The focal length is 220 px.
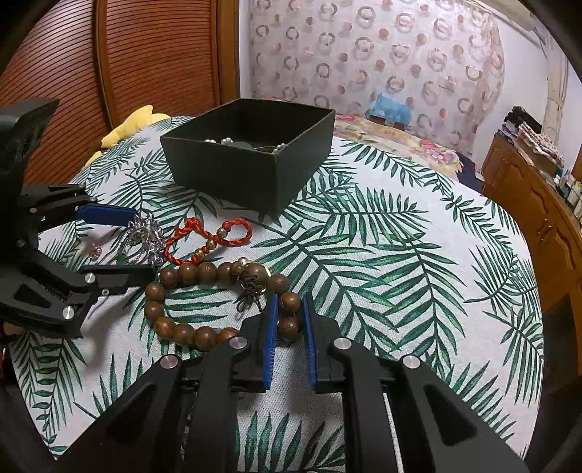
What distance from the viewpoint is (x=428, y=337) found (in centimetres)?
11.4

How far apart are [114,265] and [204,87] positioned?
1.348 meters

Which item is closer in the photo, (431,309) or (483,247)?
(431,309)

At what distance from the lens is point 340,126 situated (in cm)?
107.7

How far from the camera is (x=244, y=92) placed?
1963 mm

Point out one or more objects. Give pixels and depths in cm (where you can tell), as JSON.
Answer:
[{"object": "dark knotted tassel", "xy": [249, 295], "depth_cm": 13.4}, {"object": "red cord bracelet", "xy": [211, 239]}, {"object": "wooden bead bracelet", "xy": [204, 302]}]

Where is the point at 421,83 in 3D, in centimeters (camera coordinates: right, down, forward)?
(108.6, -133.2, 124.3)

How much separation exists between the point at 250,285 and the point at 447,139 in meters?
2.105

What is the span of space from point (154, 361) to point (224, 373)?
0.076m

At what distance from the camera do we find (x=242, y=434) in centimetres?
8.1

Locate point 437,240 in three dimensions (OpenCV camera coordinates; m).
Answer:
(0.129, -0.005, 0.166)

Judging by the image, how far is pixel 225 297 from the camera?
13.3cm

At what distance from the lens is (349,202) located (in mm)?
192

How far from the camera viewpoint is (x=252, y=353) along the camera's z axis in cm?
7.8

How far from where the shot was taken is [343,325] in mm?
122

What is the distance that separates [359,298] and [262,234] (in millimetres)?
83

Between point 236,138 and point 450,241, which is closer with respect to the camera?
point 450,241

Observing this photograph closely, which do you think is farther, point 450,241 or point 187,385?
point 450,241
